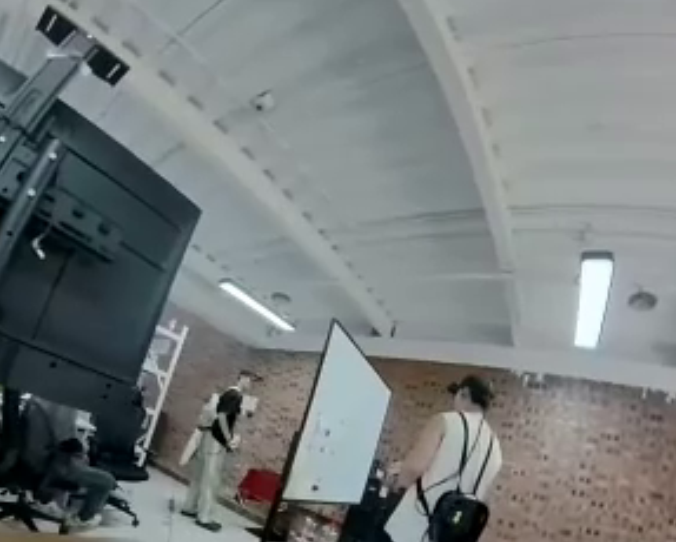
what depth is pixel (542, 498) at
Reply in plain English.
The camera is 2.64m from pixel (542, 498).
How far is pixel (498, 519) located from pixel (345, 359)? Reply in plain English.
Just about 2.37m.
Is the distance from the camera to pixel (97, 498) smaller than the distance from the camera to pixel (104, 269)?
no
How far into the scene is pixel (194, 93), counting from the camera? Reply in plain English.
Somewhere near 2.23m.
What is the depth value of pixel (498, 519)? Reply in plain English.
Somewhere near 2.65m.
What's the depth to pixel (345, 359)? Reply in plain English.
Estimated at 1.84m.
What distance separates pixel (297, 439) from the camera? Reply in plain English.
Looks like 1.43m.
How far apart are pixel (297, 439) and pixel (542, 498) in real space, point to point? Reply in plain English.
Somewhere around 2.67m.
